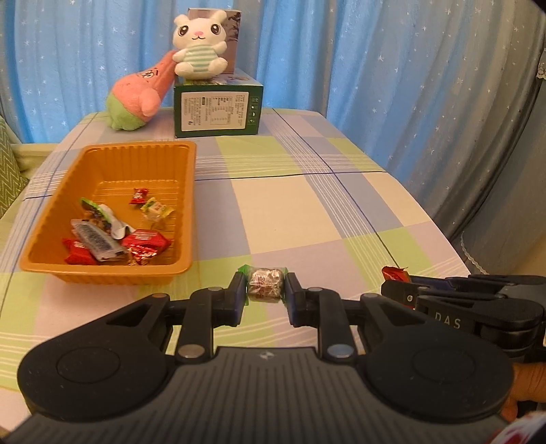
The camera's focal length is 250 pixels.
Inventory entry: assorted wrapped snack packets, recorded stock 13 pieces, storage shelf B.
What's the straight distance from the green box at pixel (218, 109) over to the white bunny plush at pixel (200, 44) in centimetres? 16.4 centimetres
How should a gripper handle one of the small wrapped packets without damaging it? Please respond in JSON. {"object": "small wrapped packet", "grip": "light pinch", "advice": "Close the fingers gently, lift slowly, and avoid crushing the contents or tearing the wrapper."}
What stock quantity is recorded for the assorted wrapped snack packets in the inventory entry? 13 pieces
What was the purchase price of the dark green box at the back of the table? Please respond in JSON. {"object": "dark green box", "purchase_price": null, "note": "The price cannot be determined from the photo."}
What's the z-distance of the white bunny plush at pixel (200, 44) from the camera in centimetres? 46.2 centimetres
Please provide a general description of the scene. A table covered with a pastel checked cloth holds an orange tray containing several small wrapped packets. Soft toys and a dark green box stand at the far side in front of blue curtains. Black robotic gripper parts appear in the foreground and at the right, and a small packet is visible between the fingers of the nearer one.
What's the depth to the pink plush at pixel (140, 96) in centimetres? 50.5 centimetres
